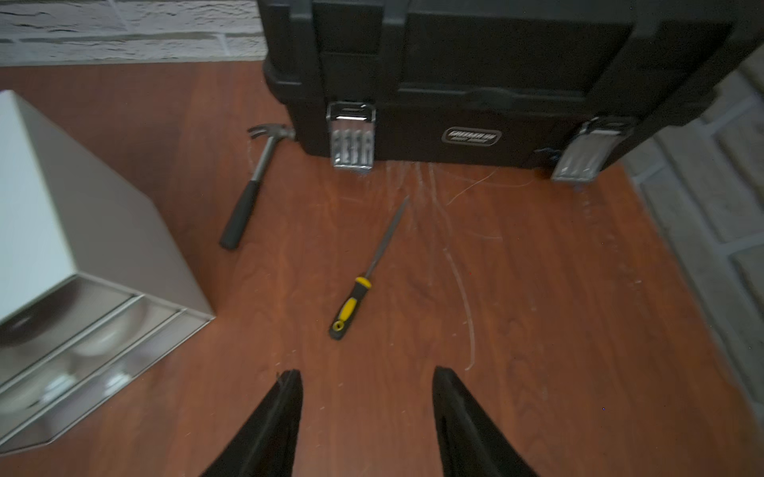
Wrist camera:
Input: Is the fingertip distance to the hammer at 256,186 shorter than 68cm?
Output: Yes
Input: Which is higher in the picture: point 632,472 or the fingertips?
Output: The fingertips
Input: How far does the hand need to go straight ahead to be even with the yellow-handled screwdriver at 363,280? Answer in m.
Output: 0.164m
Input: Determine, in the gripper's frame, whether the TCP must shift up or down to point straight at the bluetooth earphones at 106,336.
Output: Down
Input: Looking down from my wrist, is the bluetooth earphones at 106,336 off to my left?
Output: Yes
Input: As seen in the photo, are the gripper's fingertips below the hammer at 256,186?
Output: Yes
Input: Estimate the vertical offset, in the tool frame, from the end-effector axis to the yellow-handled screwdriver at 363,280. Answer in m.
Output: Down: 0.075m
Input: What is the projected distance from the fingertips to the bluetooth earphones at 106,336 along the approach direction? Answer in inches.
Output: 2.9in
